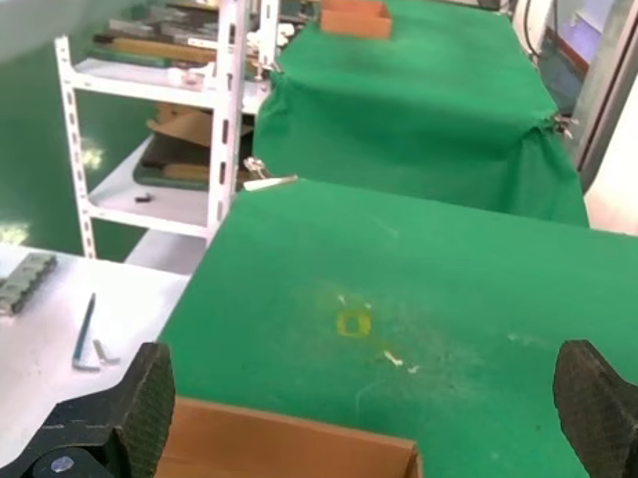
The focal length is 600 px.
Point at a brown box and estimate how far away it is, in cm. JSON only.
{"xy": [354, 15], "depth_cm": 161.0}
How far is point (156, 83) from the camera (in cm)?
140.5
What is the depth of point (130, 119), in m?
2.907
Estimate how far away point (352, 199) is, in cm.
77.1
